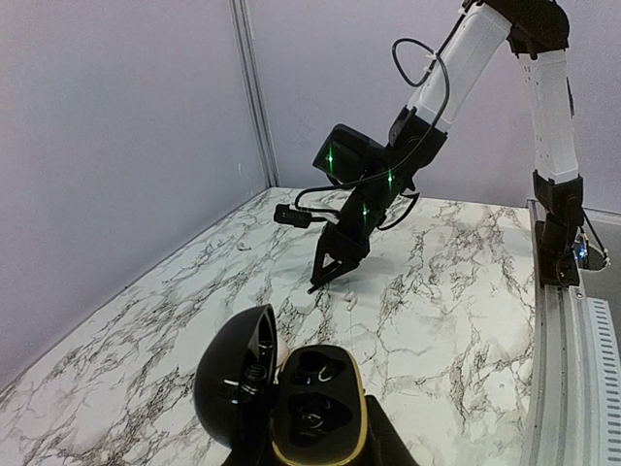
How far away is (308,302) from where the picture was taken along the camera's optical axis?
48.6 centimetres

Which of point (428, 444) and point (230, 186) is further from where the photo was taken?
point (230, 186)

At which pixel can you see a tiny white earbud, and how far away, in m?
(348,299), 0.474 m

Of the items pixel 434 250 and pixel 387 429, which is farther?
pixel 434 250

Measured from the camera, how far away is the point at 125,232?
61.4 centimetres

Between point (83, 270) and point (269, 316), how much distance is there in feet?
2.048

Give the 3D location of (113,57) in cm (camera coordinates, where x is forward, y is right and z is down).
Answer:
(50.8, -41.5, -37.0)

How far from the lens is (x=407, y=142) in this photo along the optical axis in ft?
1.266

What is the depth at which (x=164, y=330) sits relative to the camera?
0.471 m

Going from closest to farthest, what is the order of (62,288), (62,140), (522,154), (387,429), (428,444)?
(387,429) < (428,444) < (62,140) < (62,288) < (522,154)

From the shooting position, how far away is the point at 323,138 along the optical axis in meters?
0.861

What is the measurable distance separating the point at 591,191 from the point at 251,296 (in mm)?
750

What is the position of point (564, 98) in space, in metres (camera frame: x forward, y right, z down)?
(0.324, 0.332, -0.189)

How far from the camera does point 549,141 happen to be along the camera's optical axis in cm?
36.1

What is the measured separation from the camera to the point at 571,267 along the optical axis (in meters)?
0.421

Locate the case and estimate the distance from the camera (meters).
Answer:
(312, 402), 0.078 meters

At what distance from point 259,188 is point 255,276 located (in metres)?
0.464

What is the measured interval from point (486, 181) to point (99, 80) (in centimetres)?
86.7

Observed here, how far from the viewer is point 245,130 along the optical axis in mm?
882
